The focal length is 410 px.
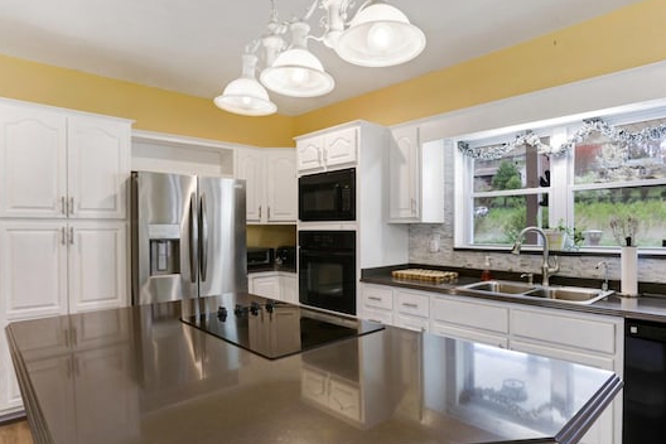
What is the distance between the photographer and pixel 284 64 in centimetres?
141

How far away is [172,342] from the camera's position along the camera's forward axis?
4.53 feet

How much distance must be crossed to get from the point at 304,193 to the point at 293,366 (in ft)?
8.64

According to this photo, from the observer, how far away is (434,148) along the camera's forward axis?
3.29m

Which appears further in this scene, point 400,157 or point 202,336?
point 400,157

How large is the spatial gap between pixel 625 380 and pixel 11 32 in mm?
4094

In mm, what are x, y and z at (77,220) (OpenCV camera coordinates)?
(-1827, -9, 3057)

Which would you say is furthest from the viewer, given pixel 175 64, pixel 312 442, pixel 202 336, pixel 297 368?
pixel 175 64

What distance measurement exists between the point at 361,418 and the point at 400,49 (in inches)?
44.2

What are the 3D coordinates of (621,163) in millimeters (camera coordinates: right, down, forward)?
(1862, -378, 2520)

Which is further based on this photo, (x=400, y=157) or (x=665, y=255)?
(x=400, y=157)

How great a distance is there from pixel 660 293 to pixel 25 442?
3.89m

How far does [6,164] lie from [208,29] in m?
1.60

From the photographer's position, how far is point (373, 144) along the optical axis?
3.31m

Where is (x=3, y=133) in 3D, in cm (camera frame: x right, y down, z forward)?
(-214, -57, 282)

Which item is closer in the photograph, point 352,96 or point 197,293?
point 197,293

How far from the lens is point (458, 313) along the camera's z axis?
2.53m

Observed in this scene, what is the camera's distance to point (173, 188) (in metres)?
3.23

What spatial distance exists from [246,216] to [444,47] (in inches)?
88.0

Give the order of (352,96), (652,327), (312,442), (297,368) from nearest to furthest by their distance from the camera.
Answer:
(312,442) → (297,368) → (652,327) → (352,96)

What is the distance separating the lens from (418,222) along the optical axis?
324 cm

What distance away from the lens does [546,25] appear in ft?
8.33

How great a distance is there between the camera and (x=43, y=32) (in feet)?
9.18
